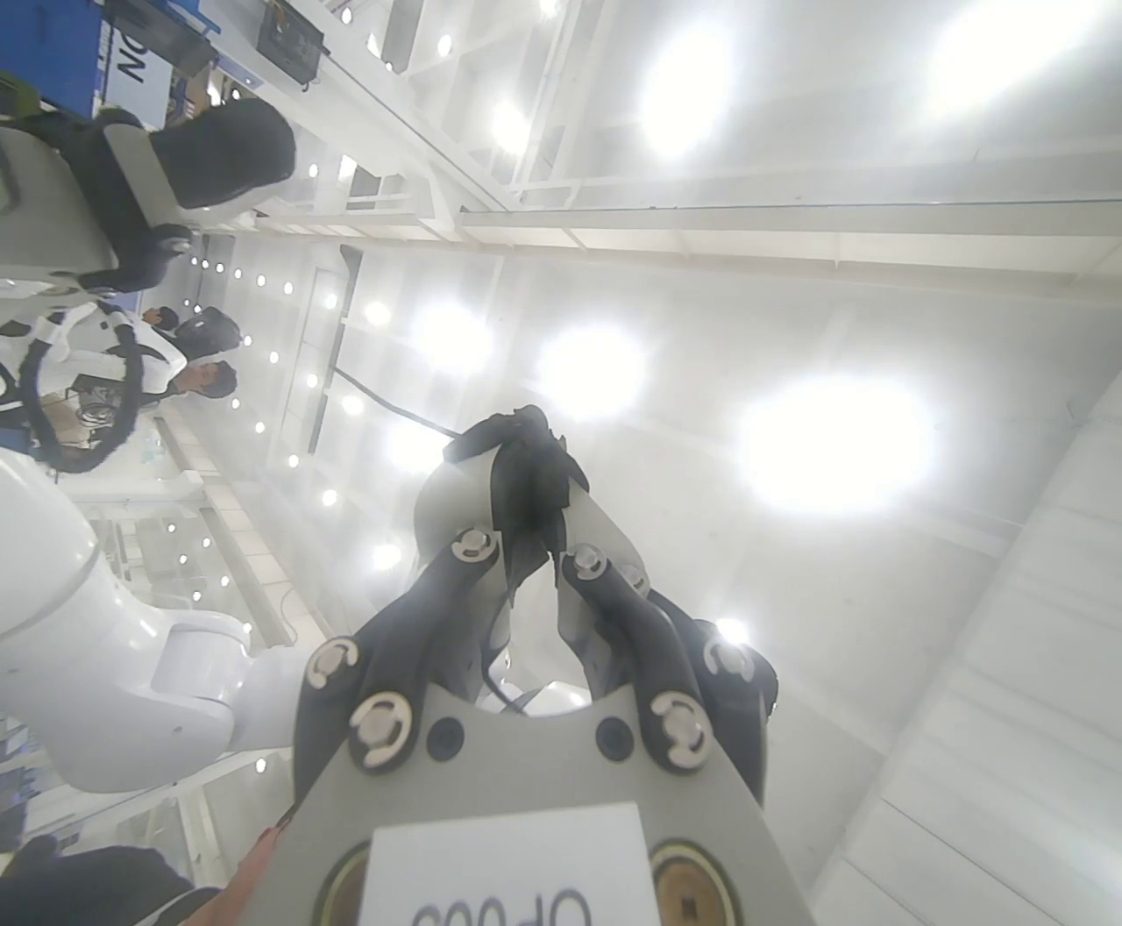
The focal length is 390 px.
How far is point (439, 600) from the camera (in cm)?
8.4
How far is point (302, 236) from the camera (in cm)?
751.3
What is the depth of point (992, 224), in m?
3.26
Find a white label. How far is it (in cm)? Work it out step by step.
Position in the image: (502, 863)
Opposite edges: (366, 864), (649, 864)
Span in pixels = 649 − 366 = 283 px
Physical span ≈ 3.4 cm
Depth = focal length × physical span / span in pixels = 390 × 3.4 / 283 = 4.7 cm
